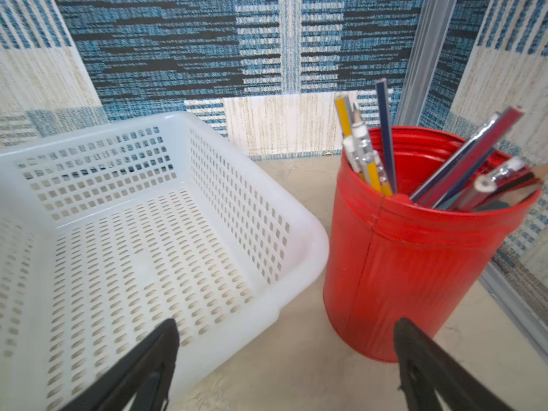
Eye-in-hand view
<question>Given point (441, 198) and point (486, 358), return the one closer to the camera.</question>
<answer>point (441, 198)</answer>
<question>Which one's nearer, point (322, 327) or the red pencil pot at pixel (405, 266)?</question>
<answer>the red pencil pot at pixel (405, 266)</answer>
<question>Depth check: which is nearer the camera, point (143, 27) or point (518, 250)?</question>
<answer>point (518, 250)</answer>
